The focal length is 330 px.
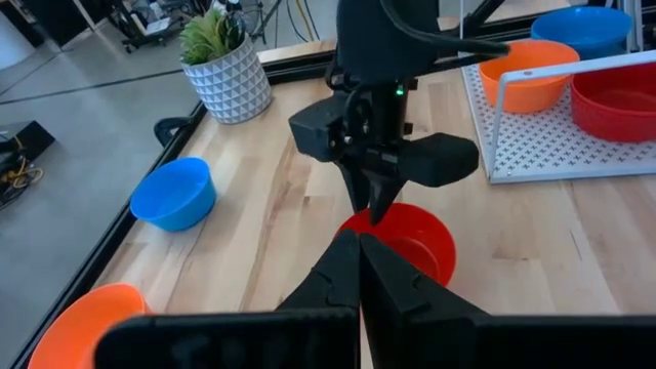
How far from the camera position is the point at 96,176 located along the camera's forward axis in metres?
2.30

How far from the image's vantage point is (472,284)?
0.32 m

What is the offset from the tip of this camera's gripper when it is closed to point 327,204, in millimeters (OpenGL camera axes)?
(-15, -3, -324)

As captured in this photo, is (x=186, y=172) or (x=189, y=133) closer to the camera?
(x=186, y=172)

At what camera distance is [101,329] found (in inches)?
14.76

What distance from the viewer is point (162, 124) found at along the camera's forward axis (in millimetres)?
634

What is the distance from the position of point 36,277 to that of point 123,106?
5.807ft

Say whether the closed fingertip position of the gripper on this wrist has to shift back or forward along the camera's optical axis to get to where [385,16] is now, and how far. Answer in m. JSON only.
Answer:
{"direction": "forward", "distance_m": 0.086}

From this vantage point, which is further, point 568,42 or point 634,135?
point 568,42

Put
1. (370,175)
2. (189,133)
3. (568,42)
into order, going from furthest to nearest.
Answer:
(189,133) → (568,42) → (370,175)

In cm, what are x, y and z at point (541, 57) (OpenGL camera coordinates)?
(30.1, 18.6, -47.0)

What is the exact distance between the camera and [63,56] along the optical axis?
178.34 inches

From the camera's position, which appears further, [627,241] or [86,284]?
[86,284]

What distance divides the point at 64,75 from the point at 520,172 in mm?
5223

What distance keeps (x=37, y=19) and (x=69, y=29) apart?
0.30 metres

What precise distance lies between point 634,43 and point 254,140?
589 millimetres

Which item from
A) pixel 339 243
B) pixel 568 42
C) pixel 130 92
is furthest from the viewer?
pixel 130 92

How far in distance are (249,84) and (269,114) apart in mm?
63

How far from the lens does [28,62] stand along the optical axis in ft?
15.04

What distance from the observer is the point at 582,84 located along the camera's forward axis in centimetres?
42.0

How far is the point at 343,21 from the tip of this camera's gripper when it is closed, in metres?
0.15

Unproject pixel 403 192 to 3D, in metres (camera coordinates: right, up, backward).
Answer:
(0.091, -0.006, -0.416)

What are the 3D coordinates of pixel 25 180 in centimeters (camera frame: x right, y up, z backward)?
(-230.5, 5.0, -247.5)

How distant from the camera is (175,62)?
134.74 inches

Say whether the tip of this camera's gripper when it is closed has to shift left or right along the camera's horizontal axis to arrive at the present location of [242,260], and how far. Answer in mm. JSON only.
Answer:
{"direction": "left", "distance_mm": 118}

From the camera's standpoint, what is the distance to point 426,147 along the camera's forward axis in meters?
0.26

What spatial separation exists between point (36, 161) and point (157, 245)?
3.12 meters
